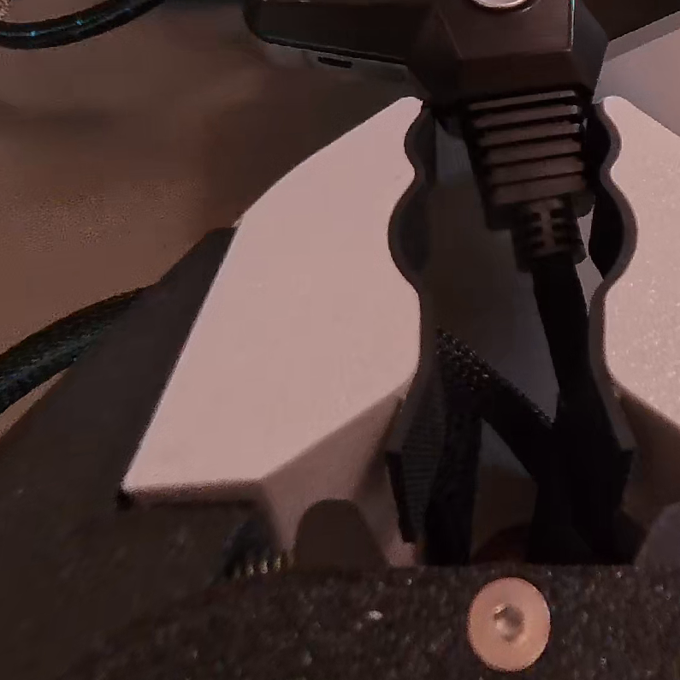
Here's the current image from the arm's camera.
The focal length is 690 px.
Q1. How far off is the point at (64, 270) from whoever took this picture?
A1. 7.7 in.

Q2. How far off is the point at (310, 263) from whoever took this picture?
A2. 3.6 in.

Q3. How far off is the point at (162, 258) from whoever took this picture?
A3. 7.5 in.

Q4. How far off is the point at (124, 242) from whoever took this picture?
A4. 7.6 in.

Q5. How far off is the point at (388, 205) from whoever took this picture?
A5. 3.8 in.

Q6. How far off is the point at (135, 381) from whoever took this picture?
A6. 3.3 in.

